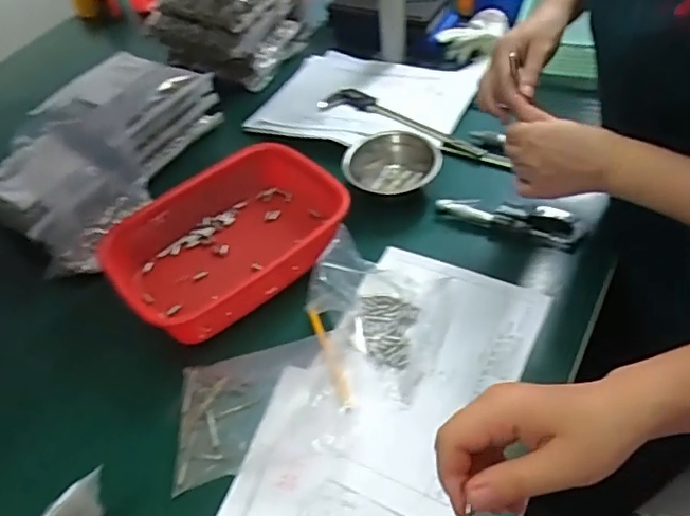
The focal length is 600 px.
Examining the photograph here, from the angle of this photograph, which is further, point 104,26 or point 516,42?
point 104,26

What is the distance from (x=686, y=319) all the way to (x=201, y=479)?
0.507 metres

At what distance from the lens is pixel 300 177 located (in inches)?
31.15

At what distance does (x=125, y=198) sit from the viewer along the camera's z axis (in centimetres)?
82.4

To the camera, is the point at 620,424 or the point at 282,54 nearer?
the point at 620,424

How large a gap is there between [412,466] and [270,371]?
184mm

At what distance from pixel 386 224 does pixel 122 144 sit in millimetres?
359

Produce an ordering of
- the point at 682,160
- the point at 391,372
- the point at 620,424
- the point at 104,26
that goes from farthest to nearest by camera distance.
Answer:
the point at 104,26 → the point at 391,372 → the point at 682,160 → the point at 620,424

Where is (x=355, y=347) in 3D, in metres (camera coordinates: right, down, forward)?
(0.011, 0.099, 0.671)

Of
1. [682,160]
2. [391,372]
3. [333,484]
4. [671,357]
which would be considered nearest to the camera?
[671,357]

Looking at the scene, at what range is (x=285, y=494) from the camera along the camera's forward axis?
575 millimetres

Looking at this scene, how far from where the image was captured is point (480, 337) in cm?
65.8

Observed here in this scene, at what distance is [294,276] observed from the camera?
717mm

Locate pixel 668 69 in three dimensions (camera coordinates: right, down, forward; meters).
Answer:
(0.256, -0.149, 0.477)

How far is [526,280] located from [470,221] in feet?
0.335

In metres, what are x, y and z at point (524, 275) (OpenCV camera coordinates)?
(0.221, 0.022, 0.745)

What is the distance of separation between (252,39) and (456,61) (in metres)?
0.336

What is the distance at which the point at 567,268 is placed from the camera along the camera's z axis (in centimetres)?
72.1

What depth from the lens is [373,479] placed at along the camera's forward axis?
570 millimetres

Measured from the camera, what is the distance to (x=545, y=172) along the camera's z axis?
55.8 cm

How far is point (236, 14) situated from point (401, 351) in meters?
0.577

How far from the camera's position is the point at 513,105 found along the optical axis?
1.964ft

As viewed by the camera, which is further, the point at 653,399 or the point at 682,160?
the point at 682,160
